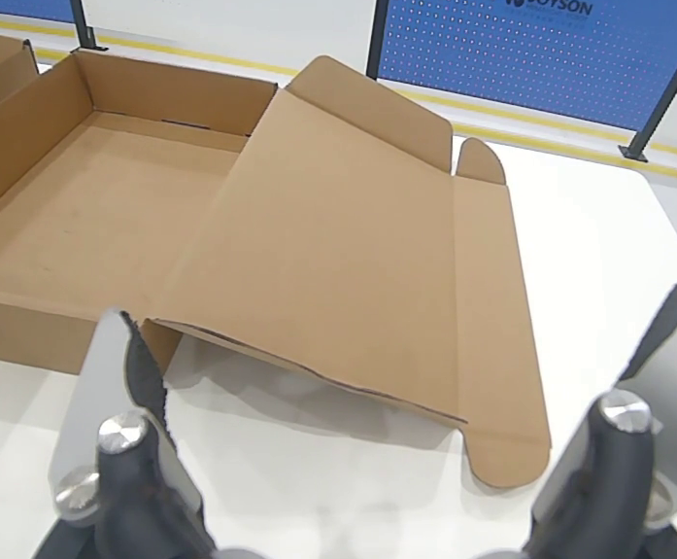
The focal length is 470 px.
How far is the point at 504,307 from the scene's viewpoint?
15.07 inches

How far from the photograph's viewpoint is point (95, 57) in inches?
19.07

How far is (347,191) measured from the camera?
409 millimetres

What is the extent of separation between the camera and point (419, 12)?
7.049 feet

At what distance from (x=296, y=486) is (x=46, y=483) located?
139 mm

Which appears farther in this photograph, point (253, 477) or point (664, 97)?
point (664, 97)

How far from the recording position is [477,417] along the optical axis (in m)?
0.305

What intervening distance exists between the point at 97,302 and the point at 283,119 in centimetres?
22.5

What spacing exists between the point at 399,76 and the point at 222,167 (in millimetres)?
2166

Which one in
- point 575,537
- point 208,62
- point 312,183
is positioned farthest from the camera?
point 208,62

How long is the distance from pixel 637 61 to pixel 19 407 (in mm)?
2693

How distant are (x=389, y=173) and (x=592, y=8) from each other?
219.7 cm

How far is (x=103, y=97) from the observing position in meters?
0.513

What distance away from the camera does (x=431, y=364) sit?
0.322 metres

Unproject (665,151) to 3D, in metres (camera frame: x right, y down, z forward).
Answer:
(1.828, -0.719, 2.420)

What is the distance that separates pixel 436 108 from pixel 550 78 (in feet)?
1.915

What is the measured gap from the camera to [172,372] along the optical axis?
31.7 cm

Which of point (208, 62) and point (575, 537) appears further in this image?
point (208, 62)

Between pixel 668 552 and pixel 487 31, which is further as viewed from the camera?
pixel 487 31

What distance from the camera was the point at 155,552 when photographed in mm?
68

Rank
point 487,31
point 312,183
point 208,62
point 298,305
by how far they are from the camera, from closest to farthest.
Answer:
point 298,305 < point 312,183 < point 487,31 < point 208,62

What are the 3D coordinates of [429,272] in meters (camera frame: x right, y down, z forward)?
(0.077, -0.005, 0.386)

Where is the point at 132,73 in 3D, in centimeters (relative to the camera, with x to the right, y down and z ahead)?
(-21.2, -21.3, 49.2)
